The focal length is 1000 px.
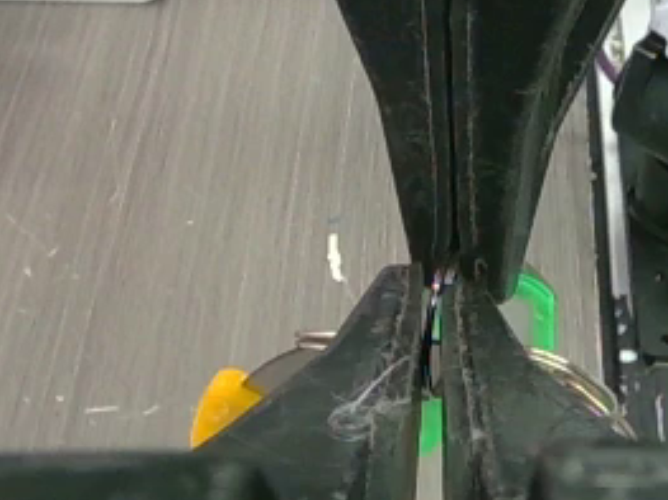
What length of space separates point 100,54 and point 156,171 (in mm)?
114

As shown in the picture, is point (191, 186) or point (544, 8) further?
point (191, 186)

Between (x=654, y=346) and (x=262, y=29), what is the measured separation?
344 millimetres

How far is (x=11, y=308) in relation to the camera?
23.18 inches

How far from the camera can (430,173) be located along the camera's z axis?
0.135 meters

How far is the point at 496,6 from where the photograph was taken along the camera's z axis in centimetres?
11.3

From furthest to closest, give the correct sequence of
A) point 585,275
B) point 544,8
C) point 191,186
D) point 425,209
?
point 191,186 → point 585,275 → point 425,209 → point 544,8

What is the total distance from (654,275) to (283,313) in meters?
0.209

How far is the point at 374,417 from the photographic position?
9.2 cm

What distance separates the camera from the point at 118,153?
2.106 feet

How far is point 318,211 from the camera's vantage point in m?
0.603

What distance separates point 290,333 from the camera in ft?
1.841

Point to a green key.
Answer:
(430, 435)

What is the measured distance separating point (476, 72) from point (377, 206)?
1.570 ft

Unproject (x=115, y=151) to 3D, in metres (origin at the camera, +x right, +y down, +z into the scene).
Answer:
(-0.136, -0.063, 0.644)

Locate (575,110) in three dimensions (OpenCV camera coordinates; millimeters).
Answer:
(154, -89, 621)

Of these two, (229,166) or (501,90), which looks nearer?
(501,90)

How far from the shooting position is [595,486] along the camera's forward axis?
3.5cm
